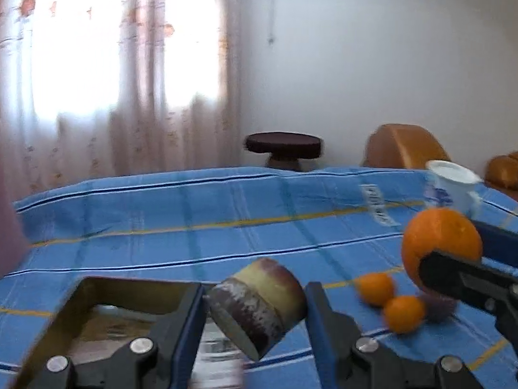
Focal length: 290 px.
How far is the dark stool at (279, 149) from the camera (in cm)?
219.6
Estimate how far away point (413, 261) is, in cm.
12.0
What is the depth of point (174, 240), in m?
0.382
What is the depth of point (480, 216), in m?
0.425
